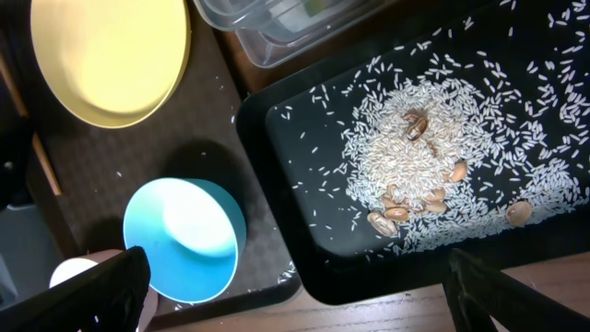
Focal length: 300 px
In the left-right direction, how far is the light blue bowl at [191, 275] from the fingers? (in centimeters) A rough figure will do. Looks like 10 cm to the left.
Report the distance the black tray at [343, 279] lies ahead of the fingertips along the gripper's heading. (in centimeters) A rough figure will do. About 14 cm along the axis.
How far in front of the end effector tip, along its axis, is the light blue bowl at [191, 275]? (in centimeters) A rough figure will do. About 16 cm along the axis.
Checking alignment with the black tray at [343, 279]: does the arm go left or right? Hmm, right.
